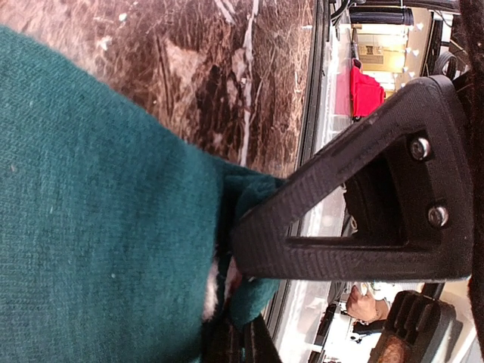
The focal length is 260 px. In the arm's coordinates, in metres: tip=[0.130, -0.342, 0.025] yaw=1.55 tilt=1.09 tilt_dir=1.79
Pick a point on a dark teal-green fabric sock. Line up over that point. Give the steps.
Dark teal-green fabric sock: at (115, 209)
Where the gripper would land: (230, 314)
Offset right in the picture ~ -0.041 m
Offset up in the picture ~ 0.054 m
Picture right, in the arm's axes = (cos(yaw), sin(yaw)) = (cos(1.55), sin(1.55)) = (0.021, 1.000)
Picture up, in the arm's axes = (-sin(yaw), cos(yaw)) = (-1.000, 0.021)
Move = offset right * picture right + offset up * picture up = -0.041 * (0.021, 1.000) + 0.054 * (-1.000, 0.021) = (-0.055, -0.040) m
Goal = tip + move = (0.130, -0.342) + (-0.055, -0.040) = (0.075, -0.382) m
Distance to move = sqrt((-0.055)**2 + (-0.040)**2) = 0.068 m
Lined up before moving (within 0.02 m)? 0.068 >= 0.02, so no
